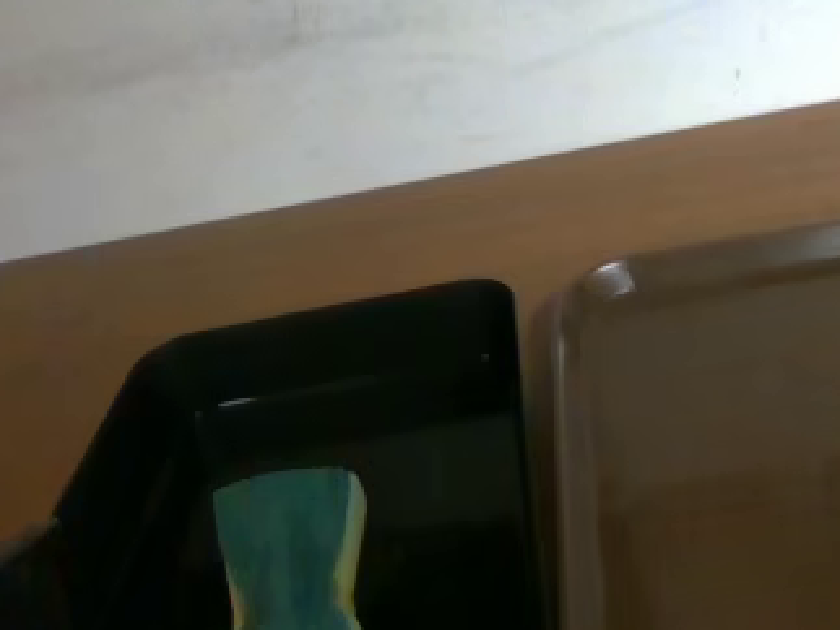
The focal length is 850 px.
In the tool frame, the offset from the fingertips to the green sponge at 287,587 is 0.072 m left, 0.151 m down and 0.135 m forward.
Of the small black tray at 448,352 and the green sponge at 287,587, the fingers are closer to the green sponge.
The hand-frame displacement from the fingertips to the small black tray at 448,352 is 0.027 m left, 0.151 m down and 0.282 m forward.
